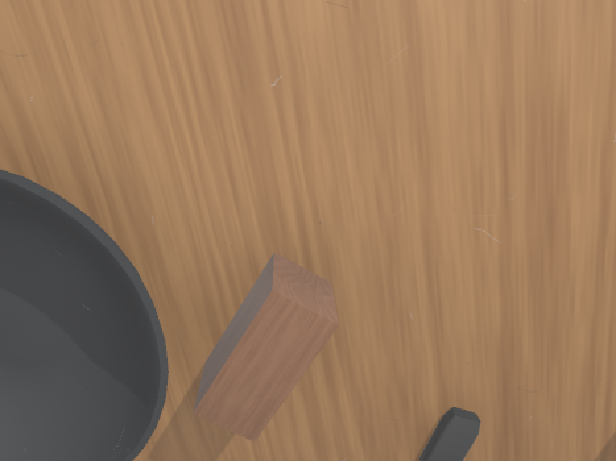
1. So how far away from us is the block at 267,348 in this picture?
approx. 20.8 centimetres
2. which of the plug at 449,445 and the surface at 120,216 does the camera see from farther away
the plug at 449,445
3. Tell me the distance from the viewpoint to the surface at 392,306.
approx. 24.6 centimetres
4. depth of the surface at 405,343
approx. 25.2 centimetres
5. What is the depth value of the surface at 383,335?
approx. 25.1 centimetres
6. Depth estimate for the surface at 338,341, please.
approx. 25.1 centimetres
